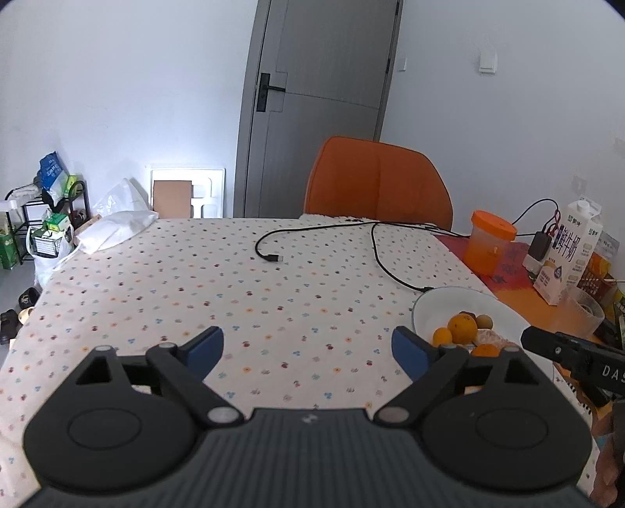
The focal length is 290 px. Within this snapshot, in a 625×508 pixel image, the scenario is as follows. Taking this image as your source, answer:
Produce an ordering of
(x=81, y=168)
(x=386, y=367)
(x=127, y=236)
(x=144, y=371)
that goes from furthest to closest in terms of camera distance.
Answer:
(x=81, y=168)
(x=127, y=236)
(x=386, y=367)
(x=144, y=371)

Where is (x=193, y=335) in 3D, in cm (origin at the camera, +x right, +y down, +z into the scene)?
(-12.6, 7.9, 28.9)

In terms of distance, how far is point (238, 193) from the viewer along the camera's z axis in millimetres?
1726

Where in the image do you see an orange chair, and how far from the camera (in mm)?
(377, 180), 839 mm

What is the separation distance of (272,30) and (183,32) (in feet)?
1.684

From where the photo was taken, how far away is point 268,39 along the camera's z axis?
1.281 m

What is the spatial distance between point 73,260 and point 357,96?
5.711 ft

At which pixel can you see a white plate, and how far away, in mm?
(438,309), 353 mm

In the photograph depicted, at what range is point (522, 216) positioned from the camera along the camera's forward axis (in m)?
0.831

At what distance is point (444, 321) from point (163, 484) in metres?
0.376

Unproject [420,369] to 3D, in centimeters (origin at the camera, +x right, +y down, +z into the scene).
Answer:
(4.5, 4.4, 10.8)

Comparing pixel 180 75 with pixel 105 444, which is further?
pixel 180 75

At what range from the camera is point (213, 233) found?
19.41 inches

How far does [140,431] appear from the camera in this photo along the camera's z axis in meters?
0.047

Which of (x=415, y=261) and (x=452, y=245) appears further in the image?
(x=452, y=245)

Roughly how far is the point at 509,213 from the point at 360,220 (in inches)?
25.84

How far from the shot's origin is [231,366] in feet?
0.864

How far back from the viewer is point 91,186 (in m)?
1.424

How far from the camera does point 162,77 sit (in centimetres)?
124.7
